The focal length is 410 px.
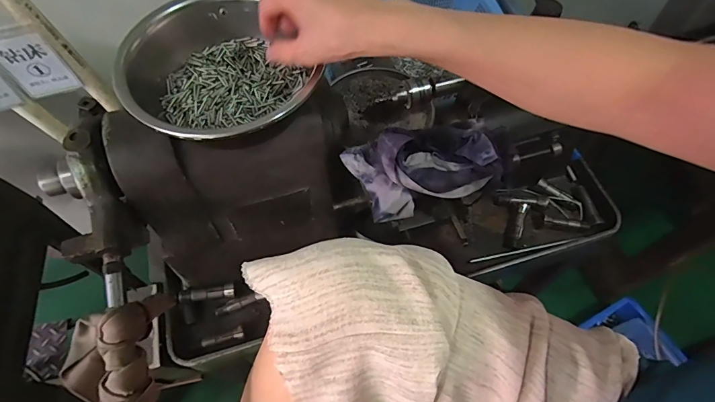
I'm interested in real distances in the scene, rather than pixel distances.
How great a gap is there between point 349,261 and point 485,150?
7.63 inches

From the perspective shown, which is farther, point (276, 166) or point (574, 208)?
point (574, 208)

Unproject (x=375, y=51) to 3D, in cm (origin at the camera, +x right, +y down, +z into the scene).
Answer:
(1.4, -11.4, 31.1)

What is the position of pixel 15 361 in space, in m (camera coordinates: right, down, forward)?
(-0.539, 0.252, 0.639)

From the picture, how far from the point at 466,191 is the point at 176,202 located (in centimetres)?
30.7

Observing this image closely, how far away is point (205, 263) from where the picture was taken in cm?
54.2

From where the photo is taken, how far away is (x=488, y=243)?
63.6 centimetres

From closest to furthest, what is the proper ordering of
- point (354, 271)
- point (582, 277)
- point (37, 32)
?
point (354, 271) < point (37, 32) < point (582, 277)

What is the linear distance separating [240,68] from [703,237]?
3.551ft

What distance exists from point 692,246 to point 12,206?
142.7 centimetres

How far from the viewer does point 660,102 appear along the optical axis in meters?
0.263

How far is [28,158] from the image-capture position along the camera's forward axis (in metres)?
1.047

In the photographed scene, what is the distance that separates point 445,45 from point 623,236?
100.8cm

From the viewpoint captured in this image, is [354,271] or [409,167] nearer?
[354,271]

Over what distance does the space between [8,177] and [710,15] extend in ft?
5.789

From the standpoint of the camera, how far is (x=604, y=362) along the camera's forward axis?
1.215 ft

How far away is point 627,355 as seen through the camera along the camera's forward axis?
381 millimetres

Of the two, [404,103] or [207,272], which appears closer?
[404,103]

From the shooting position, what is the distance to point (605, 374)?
36.1 centimetres

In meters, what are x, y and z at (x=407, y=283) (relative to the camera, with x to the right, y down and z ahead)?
(0.038, 0.063, 0.313)

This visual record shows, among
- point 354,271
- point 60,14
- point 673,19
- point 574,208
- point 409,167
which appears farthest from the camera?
point 673,19

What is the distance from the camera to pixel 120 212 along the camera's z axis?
0.412m

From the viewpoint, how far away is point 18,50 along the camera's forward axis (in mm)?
461
